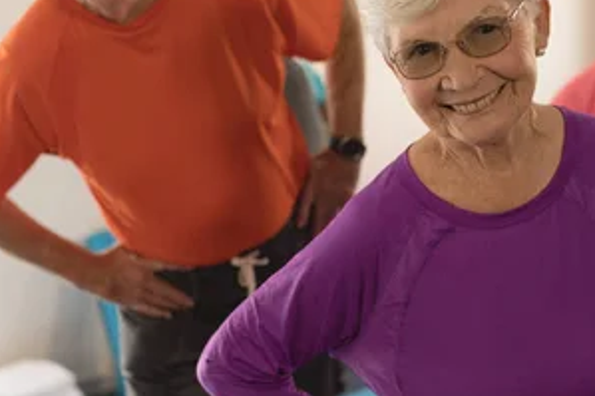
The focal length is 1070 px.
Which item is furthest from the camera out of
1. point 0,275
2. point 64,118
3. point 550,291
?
point 0,275

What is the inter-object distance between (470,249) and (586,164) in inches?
6.4

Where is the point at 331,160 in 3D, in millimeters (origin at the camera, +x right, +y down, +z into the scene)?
(66, -73, 2084)

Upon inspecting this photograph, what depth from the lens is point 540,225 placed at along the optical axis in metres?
1.16

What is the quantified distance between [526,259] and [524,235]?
0.03m

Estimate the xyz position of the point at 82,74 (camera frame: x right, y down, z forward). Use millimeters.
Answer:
(-360, -207, 1814)

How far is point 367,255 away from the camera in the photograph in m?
1.17

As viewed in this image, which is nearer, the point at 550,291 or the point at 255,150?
the point at 550,291

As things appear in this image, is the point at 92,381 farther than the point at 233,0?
Yes

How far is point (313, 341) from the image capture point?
47.2 inches

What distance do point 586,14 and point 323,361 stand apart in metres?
4.61

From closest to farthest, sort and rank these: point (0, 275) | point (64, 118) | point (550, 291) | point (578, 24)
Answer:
point (550, 291) < point (64, 118) < point (0, 275) < point (578, 24)

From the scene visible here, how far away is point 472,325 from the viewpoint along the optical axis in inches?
45.6

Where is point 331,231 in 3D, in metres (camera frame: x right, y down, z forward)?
(0.04, 0.04, 1.20)

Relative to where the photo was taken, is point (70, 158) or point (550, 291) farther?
point (70, 158)

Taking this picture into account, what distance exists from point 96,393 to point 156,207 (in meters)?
2.38

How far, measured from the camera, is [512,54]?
1.14 m

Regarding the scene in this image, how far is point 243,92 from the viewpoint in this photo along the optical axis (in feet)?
6.17

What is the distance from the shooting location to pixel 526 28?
116 centimetres

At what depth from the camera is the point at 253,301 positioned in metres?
1.21

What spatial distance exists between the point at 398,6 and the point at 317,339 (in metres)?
0.38

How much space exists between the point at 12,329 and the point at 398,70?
3.02 meters

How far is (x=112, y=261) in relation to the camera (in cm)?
193
